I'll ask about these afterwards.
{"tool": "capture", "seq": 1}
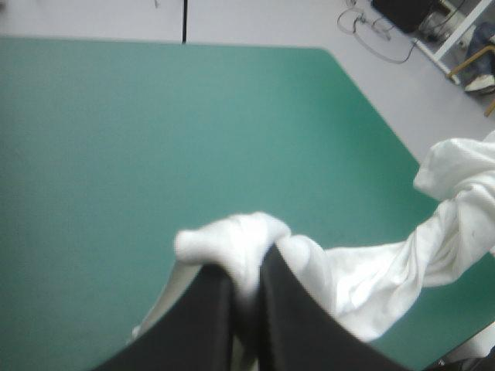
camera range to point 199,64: 79.5 centimetres
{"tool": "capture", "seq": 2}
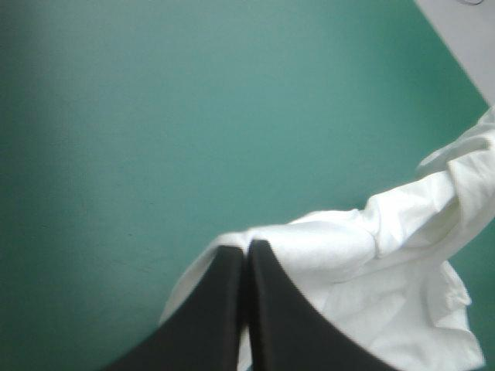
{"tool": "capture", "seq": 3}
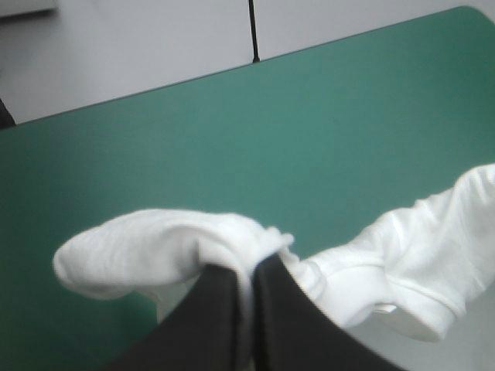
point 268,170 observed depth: 47.4 centimetres
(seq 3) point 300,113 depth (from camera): 53.1 centimetres
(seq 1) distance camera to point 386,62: 300.1 centimetres
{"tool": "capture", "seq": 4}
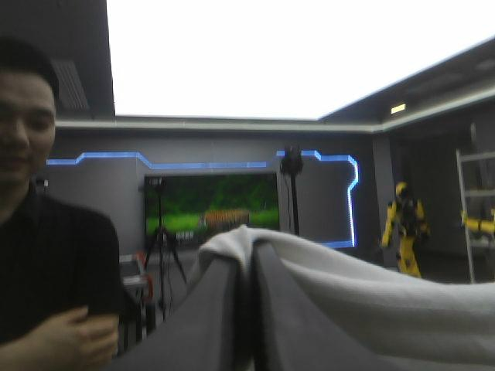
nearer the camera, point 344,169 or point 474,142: Point 474,142
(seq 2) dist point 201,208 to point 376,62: 45.5 centimetres
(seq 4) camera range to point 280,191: 501.4 centimetres
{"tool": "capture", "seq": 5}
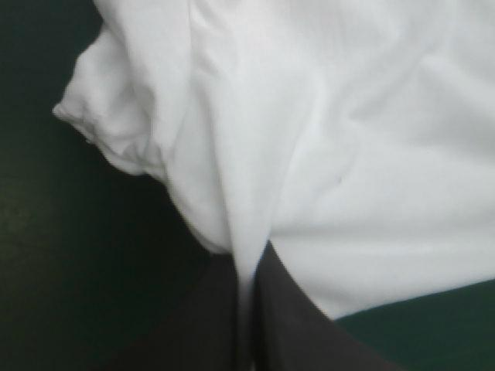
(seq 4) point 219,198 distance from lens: 474.3 centimetres
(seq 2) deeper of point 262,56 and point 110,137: Point 262,56
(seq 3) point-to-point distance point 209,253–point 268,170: 37.5 centimetres
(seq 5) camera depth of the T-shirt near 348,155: 16.9 centimetres
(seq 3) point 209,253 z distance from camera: 10.1 centimetres
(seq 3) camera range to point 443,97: 57.6 centimetres
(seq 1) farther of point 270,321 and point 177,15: Point 177,15
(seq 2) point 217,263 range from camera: 9.9 centimetres
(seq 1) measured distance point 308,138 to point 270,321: 71.1 centimetres
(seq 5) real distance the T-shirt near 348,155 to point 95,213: 11.5 centimetres
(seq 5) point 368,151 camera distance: 17.4 centimetres
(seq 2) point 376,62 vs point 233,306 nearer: Point 233,306
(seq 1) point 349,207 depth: 68.7 centimetres
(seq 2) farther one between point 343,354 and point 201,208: Point 201,208
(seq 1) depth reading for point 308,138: 76.9 centimetres
